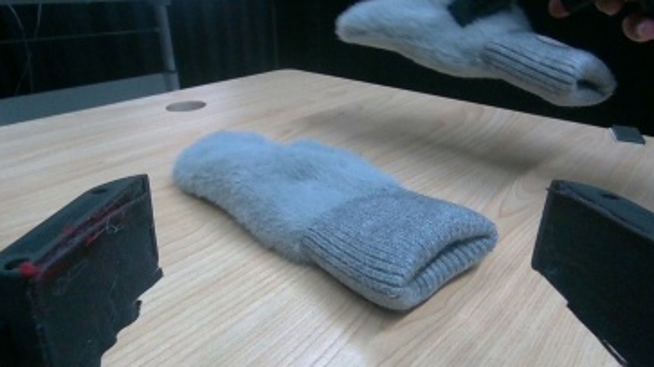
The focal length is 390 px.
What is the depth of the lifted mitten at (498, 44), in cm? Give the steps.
True span ≈ 20.0 cm
Opposite edges: (359, 1), (615, 81)
Span in pixels = √((615 - 359)² + (81 - 1)²) = 268 px
Distance from the camera = focal length · true span / span in pixels = 390 · 20.0 / 268 = 29.1 cm
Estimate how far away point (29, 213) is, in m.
0.262
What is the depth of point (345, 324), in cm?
17.0
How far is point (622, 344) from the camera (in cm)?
7.1
